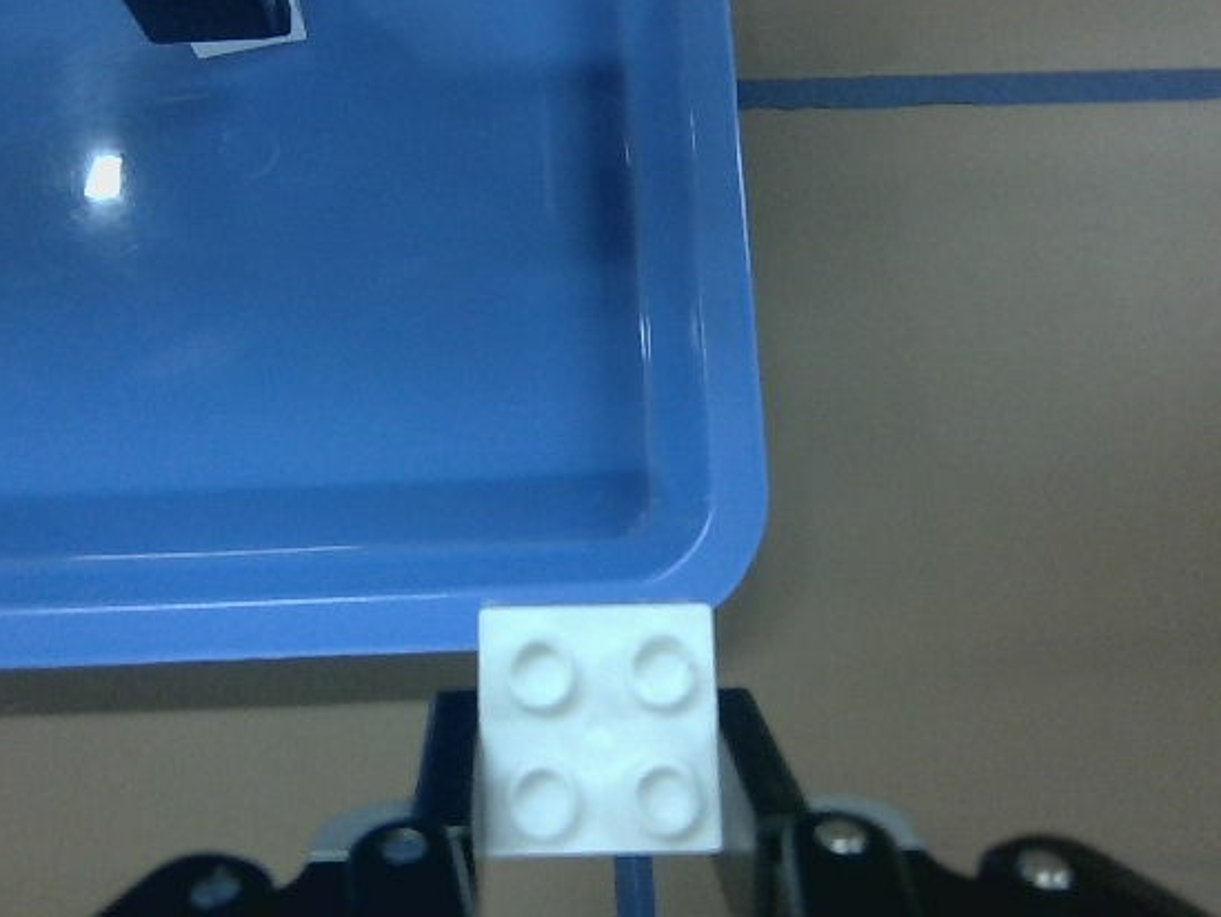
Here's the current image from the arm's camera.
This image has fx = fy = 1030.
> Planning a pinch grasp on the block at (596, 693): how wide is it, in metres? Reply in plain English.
A grasp on the block at (596, 693) requires a jaw opening of about 0.032 m.
